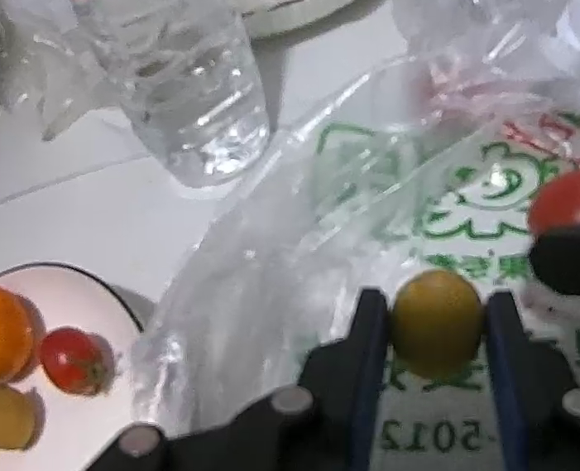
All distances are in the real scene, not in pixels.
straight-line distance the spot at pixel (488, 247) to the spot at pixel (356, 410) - 4.7 in
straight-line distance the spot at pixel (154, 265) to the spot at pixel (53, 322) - 2.2 in
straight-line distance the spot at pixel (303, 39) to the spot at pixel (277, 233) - 7.1 in
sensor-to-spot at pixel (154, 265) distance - 9.0 in
